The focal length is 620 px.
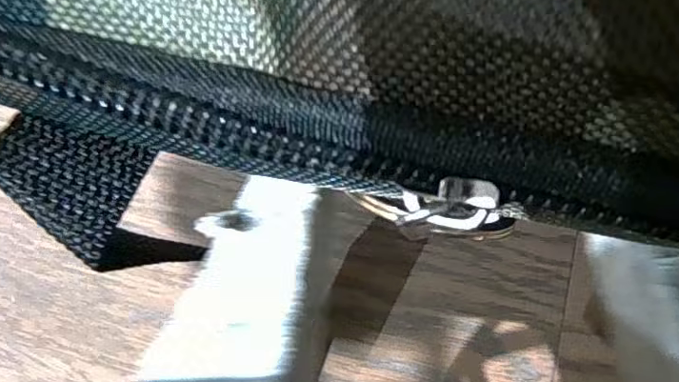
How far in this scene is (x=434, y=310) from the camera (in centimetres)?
25.4

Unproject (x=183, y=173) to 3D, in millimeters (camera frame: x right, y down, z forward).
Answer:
(-66, -8, 274)

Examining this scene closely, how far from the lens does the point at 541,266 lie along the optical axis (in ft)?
0.761

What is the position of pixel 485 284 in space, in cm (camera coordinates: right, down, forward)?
(5.9, 3.7, 24.3)

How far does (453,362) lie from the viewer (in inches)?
10.10

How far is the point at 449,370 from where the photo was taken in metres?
0.258

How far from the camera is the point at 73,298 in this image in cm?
32.4

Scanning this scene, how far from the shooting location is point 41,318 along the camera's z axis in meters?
0.336

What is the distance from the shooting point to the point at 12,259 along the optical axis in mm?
332

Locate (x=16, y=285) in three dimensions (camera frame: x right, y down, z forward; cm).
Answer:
(-16.5, 4.8, 33.6)

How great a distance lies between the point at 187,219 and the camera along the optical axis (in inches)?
11.00

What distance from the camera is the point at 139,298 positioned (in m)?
0.308
